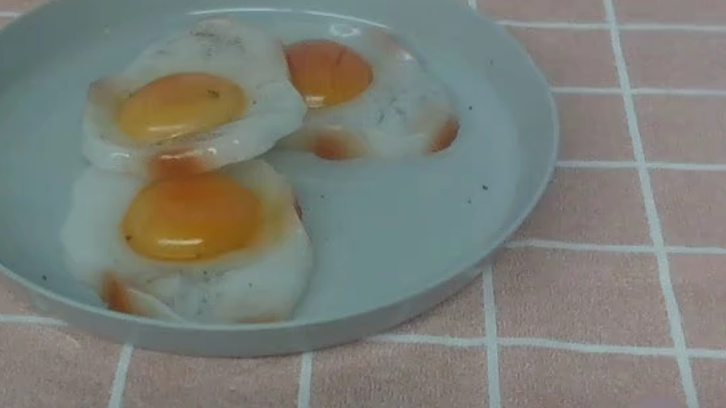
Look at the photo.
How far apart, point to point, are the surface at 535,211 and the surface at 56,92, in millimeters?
I get 161 mm.
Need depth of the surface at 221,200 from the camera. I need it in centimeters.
33.9 cm from the camera.
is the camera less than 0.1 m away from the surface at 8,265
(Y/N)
N
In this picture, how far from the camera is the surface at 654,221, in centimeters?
It's 36.3 cm away.
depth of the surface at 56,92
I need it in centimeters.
I'd estimate 40.0 cm.
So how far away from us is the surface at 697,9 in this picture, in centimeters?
Around 45.5 cm.
